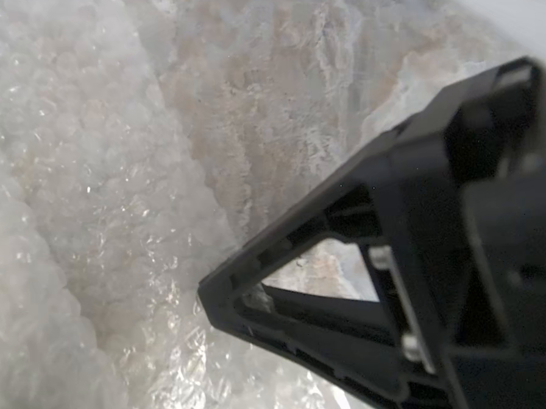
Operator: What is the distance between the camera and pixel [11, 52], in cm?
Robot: 13.3 centimetres
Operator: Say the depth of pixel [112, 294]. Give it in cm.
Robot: 14.0 centimetres
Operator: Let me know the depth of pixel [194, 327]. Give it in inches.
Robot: 5.9 inches
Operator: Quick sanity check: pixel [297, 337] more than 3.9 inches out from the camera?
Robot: yes
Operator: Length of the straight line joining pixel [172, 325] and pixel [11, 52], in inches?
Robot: 4.5 inches
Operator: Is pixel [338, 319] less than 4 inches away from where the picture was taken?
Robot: no
